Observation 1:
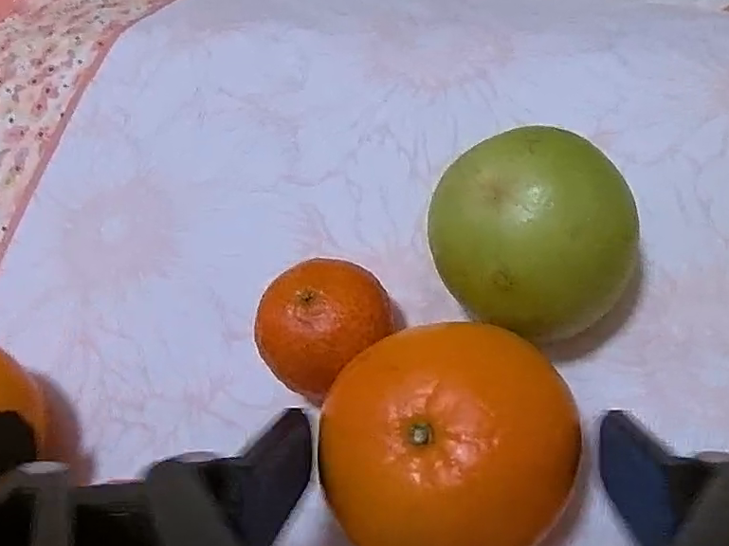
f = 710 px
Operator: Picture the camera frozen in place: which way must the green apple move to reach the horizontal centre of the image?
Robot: left
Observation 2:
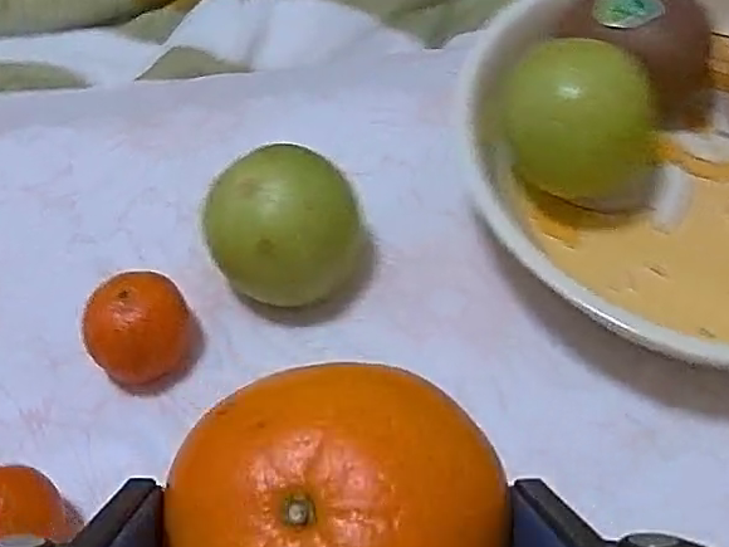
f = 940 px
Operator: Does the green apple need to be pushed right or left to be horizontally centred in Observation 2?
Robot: left
